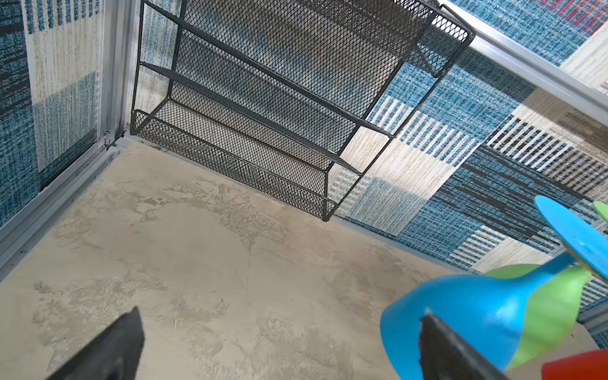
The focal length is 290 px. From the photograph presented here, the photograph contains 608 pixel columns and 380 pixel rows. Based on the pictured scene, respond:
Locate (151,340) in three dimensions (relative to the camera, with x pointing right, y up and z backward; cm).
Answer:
(-17.2, -15.6, -31.6)

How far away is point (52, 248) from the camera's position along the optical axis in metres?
0.324

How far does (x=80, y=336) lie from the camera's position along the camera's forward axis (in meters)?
0.288

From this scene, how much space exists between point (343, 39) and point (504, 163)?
384 millimetres

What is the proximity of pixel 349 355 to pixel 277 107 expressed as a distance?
0.376 meters

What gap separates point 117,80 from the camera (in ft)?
1.490

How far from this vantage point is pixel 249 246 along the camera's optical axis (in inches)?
18.19

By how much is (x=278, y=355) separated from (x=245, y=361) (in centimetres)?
4.4

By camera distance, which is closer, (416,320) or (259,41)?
(416,320)

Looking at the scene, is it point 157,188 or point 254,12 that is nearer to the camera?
point 254,12

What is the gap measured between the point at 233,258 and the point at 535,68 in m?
0.500

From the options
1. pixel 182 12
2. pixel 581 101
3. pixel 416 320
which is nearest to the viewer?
pixel 416 320

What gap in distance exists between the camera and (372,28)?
39.5cm

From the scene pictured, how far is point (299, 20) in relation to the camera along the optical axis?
16.41 inches

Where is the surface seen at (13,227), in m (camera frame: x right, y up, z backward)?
(-0.376, -0.046, -0.342)

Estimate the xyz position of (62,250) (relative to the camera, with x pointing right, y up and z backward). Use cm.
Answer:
(-29.3, -6.9, -32.8)

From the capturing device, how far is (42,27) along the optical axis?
0.962 ft

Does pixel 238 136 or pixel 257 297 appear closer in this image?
pixel 257 297

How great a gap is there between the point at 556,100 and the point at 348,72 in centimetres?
34.0

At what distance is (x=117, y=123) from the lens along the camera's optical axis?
0.499 meters

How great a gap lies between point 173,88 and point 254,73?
0.455 ft

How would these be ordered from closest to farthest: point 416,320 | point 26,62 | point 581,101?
point 416,320, point 26,62, point 581,101

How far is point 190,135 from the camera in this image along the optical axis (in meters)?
0.472
